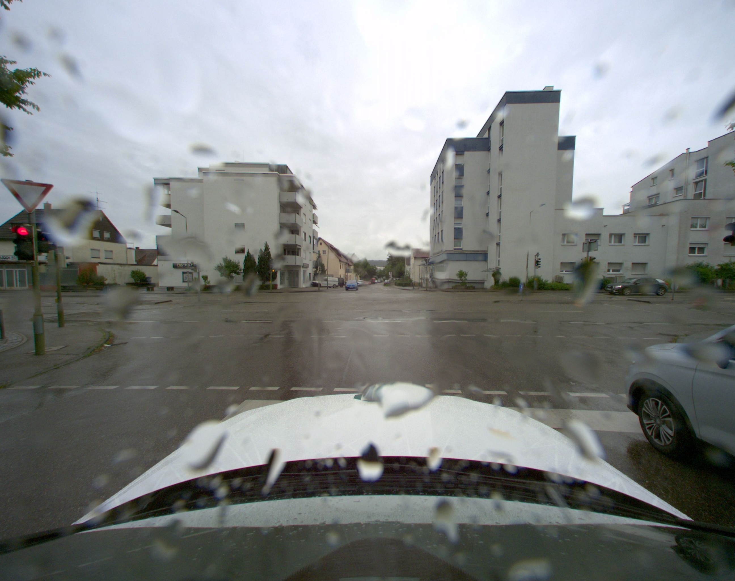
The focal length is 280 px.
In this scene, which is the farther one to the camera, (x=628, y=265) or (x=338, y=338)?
(x=628, y=265)

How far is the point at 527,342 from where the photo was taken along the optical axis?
7681 millimetres

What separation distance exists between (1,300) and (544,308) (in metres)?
42.2

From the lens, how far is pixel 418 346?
7418 mm

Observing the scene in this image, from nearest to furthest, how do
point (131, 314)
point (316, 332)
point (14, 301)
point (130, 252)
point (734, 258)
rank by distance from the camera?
point (316, 332) → point (131, 314) → point (14, 301) → point (734, 258) → point (130, 252)

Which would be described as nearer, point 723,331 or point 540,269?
point 723,331

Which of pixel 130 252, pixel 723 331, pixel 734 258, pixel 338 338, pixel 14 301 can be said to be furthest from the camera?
pixel 130 252

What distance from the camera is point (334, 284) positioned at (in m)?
48.2

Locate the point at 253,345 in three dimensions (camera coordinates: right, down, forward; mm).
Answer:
(-3408, 1592, 7832)

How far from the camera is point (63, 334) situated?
9854 mm

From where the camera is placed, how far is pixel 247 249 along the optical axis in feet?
108

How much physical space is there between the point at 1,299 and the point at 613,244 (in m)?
61.0

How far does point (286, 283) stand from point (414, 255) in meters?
42.4

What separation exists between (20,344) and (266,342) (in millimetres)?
7192

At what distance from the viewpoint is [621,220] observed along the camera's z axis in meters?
31.1

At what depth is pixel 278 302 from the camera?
2139 centimetres

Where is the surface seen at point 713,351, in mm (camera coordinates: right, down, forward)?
(2738, 492, 2208)

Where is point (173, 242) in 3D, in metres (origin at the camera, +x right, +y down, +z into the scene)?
(-27.16, -6.24, 37.52)

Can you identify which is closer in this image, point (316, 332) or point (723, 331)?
point (723, 331)

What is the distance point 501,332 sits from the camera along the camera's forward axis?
954cm

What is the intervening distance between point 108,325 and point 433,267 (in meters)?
42.4

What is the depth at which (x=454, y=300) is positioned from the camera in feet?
69.5

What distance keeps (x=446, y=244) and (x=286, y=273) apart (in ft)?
74.9
